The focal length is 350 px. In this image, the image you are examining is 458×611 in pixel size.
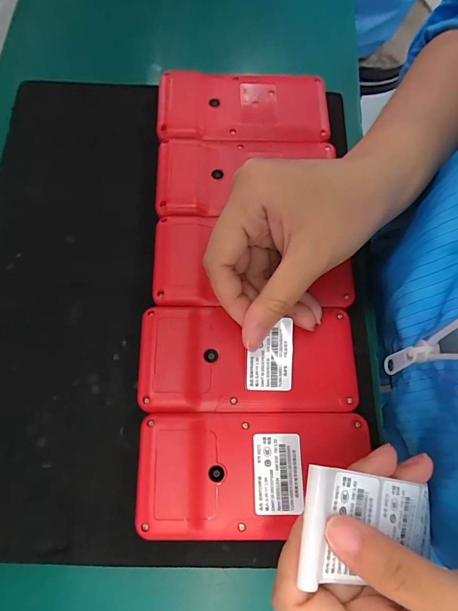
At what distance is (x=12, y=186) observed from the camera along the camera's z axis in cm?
26.4

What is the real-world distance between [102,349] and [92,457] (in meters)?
0.065

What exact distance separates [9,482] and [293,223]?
199 millimetres

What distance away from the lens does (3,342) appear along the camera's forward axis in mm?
209

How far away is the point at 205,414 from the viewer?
182mm

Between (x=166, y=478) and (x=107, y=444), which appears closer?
(x=166, y=478)

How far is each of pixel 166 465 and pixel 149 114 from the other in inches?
10.32

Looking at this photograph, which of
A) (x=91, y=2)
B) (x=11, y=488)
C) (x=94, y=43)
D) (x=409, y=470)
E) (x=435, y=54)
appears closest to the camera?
(x=409, y=470)

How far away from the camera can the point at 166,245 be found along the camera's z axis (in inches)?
9.00

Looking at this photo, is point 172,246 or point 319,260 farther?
point 172,246

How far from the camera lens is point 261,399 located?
18.8 centimetres

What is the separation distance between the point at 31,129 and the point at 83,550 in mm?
291

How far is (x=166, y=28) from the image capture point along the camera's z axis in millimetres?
665

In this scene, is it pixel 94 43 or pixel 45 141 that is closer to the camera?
pixel 45 141

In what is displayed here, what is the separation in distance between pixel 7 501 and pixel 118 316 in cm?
12.0

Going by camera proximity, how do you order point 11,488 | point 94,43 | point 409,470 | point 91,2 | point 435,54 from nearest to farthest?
point 409,470, point 11,488, point 435,54, point 91,2, point 94,43

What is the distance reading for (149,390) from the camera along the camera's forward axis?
0.600 ft

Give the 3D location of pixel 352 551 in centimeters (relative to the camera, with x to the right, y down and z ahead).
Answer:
(4.4, 8.9, 11.5)

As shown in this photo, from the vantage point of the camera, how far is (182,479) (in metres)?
0.164

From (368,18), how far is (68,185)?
0.633 m

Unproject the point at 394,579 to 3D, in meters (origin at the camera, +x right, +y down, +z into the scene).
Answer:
(0.056, 0.092, 0.107)

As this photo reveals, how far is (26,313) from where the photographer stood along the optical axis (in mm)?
220

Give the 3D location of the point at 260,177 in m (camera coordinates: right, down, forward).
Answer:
(0.013, -0.054, 0.170)
